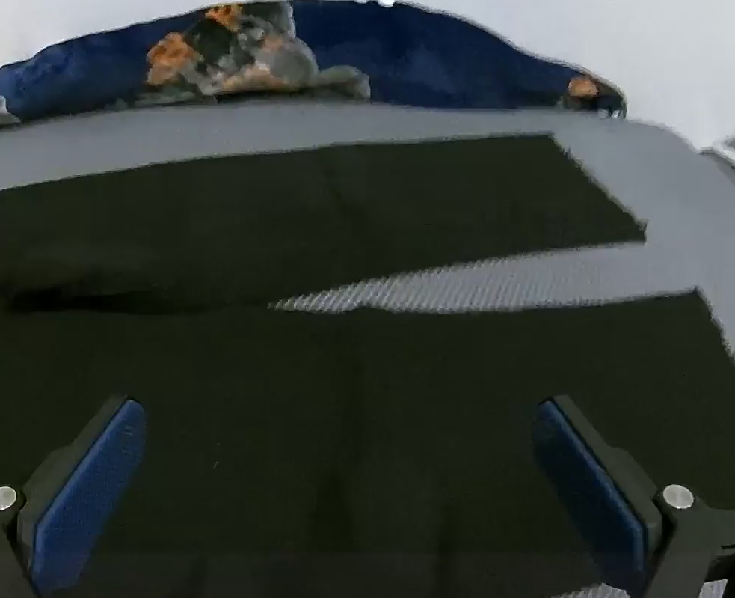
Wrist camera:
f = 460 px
1. which is deeper the point at (x=478, y=119) or the point at (x=531, y=536)
point at (x=478, y=119)
2. In this image, which is closer: the point at (x=443, y=153) or the point at (x=381, y=340)?
point at (x=381, y=340)
3. Which of these is closer to the viewer: the point at (x=232, y=294) or the point at (x=544, y=483)?
point at (x=544, y=483)
4. Distance of the point at (x=290, y=492) from the lens in cm?
21.7
5. Distance between the point at (x=232, y=294) and the point at (x=381, y=340) please
[cm]
10.6
